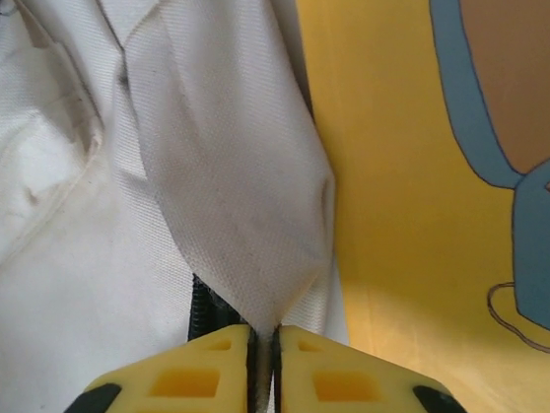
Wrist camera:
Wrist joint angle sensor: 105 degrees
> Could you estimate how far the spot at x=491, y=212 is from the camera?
Approx. 8.1 centimeters.
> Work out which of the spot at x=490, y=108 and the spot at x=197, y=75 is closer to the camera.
The spot at x=490, y=108.
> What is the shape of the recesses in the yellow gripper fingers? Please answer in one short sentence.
The larger recesses are roughly rectangular.
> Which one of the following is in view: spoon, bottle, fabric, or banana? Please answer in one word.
Fabric
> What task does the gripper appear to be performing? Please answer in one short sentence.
The gripper appears to be grasping a fold of pale cloth.
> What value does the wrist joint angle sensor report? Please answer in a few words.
105 degrees
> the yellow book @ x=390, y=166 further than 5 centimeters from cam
Yes.
